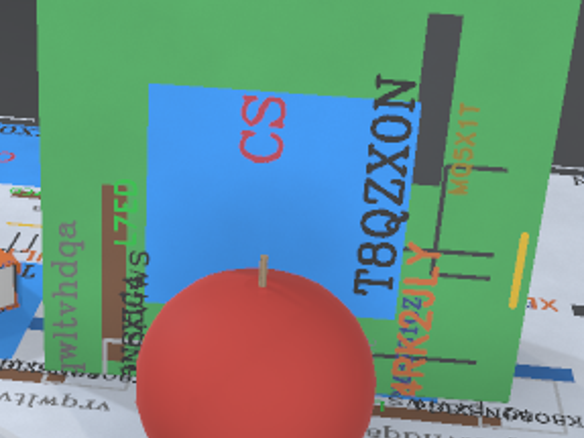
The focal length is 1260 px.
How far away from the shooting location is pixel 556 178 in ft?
2.258

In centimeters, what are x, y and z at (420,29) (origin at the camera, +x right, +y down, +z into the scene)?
(4.2, -6.2, 41.6)

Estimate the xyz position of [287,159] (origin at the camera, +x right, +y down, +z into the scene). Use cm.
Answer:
(-0.1, -2.0, 43.6)

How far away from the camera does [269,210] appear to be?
444 mm

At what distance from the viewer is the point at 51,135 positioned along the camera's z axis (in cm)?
43.4

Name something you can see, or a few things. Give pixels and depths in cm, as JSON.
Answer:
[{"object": "box", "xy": [308, 58], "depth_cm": 42.1}]

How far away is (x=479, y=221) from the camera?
444 millimetres

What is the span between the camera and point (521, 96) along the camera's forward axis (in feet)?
1.395

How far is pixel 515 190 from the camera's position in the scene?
43.9 cm

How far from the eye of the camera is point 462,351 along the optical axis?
0.466m

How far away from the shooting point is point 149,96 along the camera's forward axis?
42.7cm
